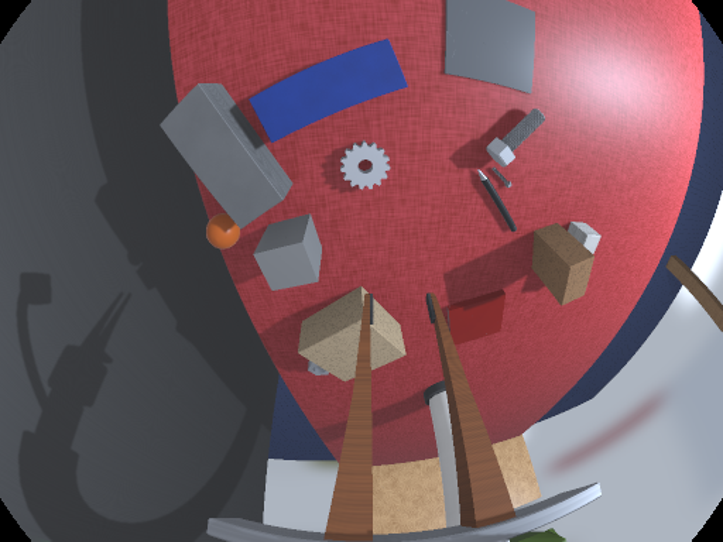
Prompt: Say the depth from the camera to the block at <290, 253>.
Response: The image puts the block at <290, 253> at a depth of 8.3 in.

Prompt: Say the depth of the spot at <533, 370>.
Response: The image puts the spot at <533, 370> at a depth of 19.2 in.

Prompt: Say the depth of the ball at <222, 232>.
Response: The image puts the ball at <222, 232> at a depth of 8.6 in.

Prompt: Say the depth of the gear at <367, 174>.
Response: The image puts the gear at <367, 174> at a depth of 8.6 in.

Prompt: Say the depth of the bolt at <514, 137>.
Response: The image puts the bolt at <514, 137> at a depth of 7.5 in.

